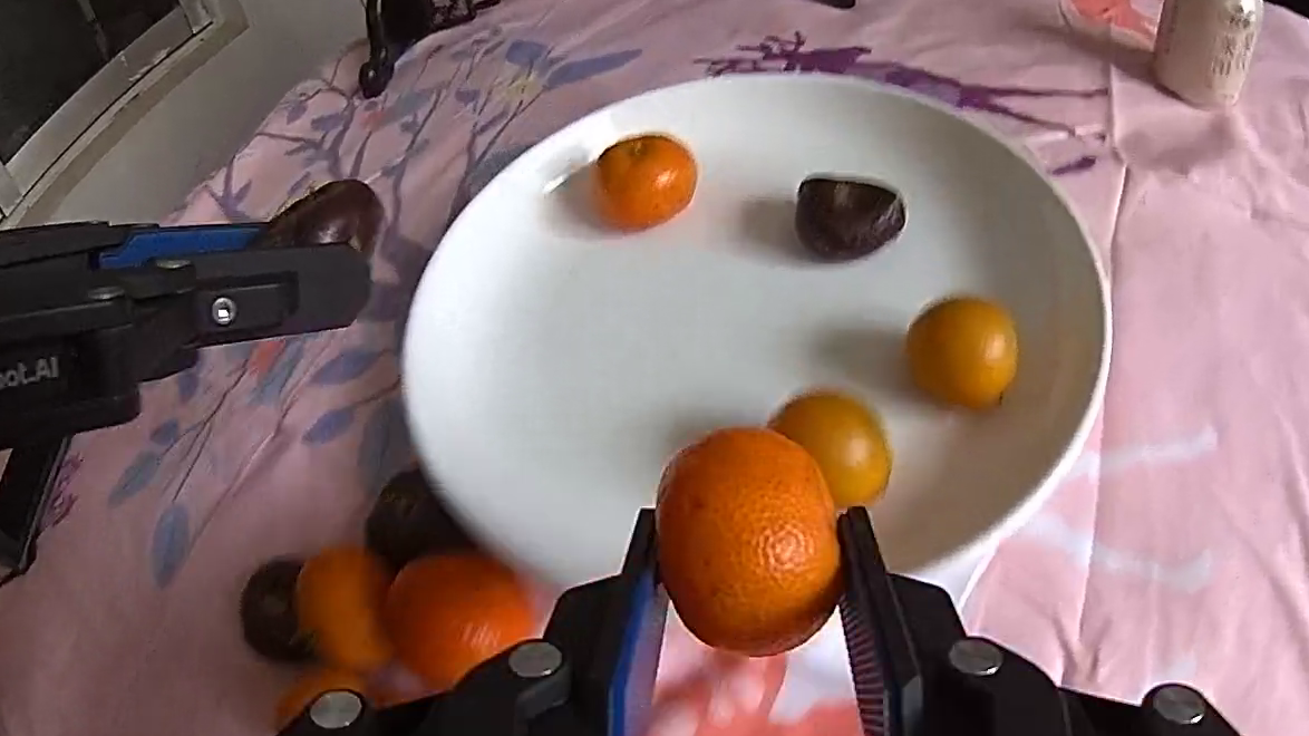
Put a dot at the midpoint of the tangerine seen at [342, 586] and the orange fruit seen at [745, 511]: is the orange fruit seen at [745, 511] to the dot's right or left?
Right

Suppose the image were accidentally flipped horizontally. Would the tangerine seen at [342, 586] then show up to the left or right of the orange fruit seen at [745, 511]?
Right

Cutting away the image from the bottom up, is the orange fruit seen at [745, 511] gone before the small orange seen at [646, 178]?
Yes

